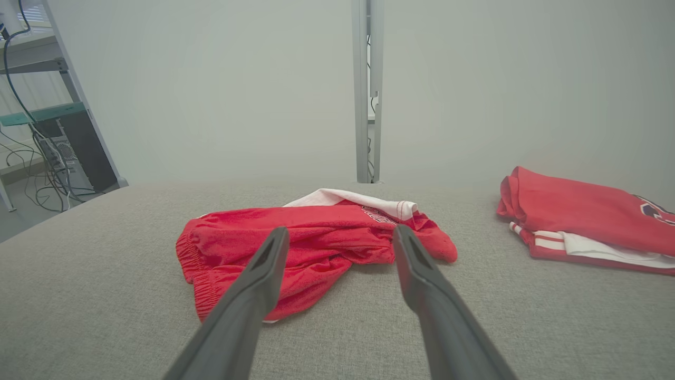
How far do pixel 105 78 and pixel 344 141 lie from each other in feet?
2.663

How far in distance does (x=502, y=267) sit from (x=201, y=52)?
88.6 cm

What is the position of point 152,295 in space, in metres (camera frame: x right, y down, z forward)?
(-0.183, 0.083, 0.254)

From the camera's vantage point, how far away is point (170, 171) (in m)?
0.950

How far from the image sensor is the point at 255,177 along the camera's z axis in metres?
0.888

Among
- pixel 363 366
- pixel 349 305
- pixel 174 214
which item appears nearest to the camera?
pixel 363 366

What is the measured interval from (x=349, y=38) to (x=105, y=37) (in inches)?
29.34

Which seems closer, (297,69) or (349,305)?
(349,305)

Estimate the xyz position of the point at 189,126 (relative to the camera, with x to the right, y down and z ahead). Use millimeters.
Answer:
(-484, -278, 846)

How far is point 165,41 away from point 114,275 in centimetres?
75.9

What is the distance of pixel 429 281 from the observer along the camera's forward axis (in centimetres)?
7.7

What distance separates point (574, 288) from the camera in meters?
0.230

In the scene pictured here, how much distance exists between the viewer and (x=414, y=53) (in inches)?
25.03

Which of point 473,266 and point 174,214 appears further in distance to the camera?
point 174,214

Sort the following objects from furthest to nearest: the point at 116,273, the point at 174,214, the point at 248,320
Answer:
the point at 174,214, the point at 116,273, the point at 248,320

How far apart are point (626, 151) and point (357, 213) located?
2.627ft

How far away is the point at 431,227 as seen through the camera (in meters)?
0.283

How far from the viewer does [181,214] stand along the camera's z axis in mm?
399

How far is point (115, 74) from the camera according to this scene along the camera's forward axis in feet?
2.635

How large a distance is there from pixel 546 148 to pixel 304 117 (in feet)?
2.166

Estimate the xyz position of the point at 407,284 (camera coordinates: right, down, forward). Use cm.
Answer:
(2.3, 2.4, 8.5)

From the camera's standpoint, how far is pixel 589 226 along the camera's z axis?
0.266 metres

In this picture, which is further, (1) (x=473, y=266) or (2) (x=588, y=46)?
(2) (x=588, y=46)
